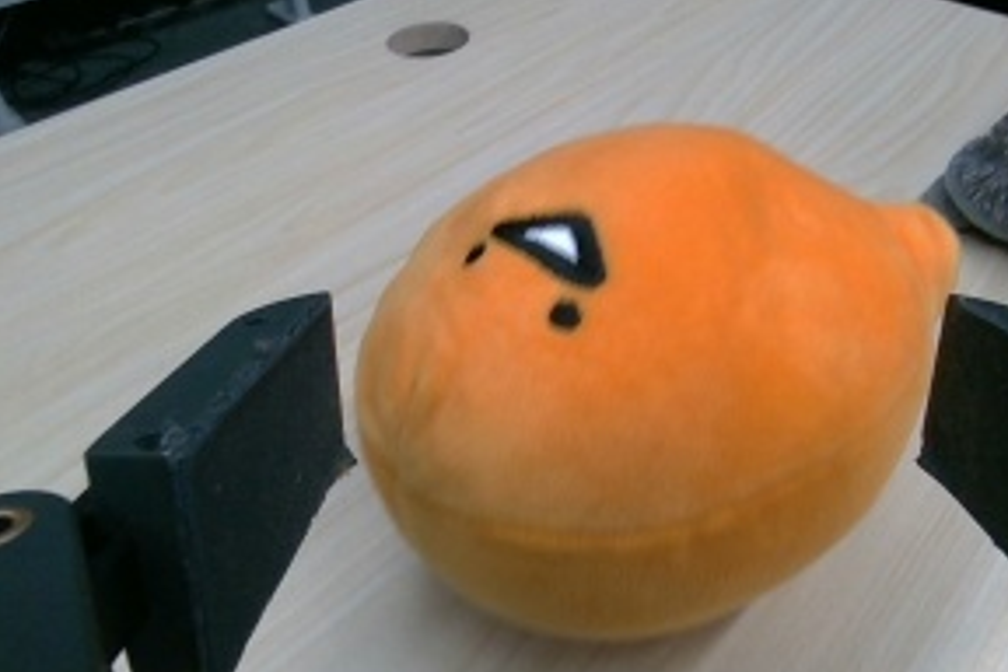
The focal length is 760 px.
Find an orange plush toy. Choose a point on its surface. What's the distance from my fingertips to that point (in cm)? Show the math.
Where the fingertips would meet: pixel (631, 334), depth ~ 11.4 cm
Orange plush toy: pixel (645, 362), depth ~ 13.7 cm
Forward = object depth - fingertip depth = 13.7 - 11.4 = 2.3 cm
Right of the fingertips ~ 0.5 cm
Down from the fingertips ~ 0.7 cm
Total distance = sqrt(forward**2 + right**2 + down**2) = sqrt(2.3**2 + 0.5**2 + 0.7**2) = 2.5 cm
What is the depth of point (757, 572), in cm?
14.9
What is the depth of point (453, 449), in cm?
13.8
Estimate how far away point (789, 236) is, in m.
0.16
